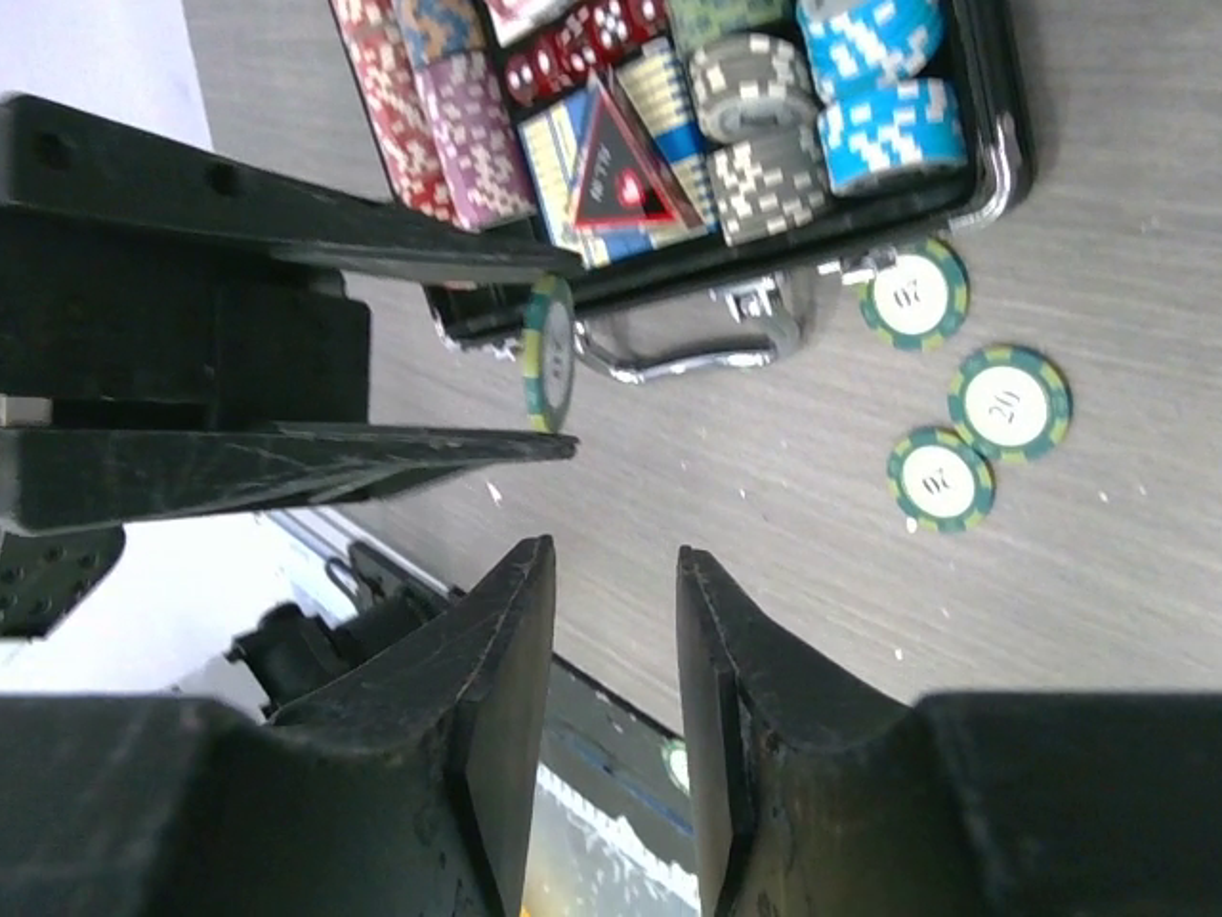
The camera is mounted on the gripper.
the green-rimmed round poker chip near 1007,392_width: 4 centimetres
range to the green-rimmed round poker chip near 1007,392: 27 centimetres
